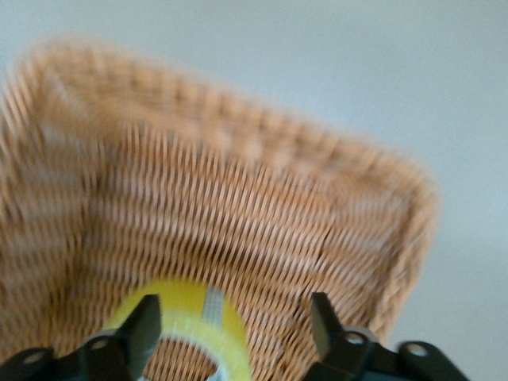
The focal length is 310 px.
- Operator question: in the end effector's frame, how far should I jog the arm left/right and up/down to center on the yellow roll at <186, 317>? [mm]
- left by 32 mm / down by 21 mm
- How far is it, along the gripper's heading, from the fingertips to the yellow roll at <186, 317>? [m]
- 0.023 m
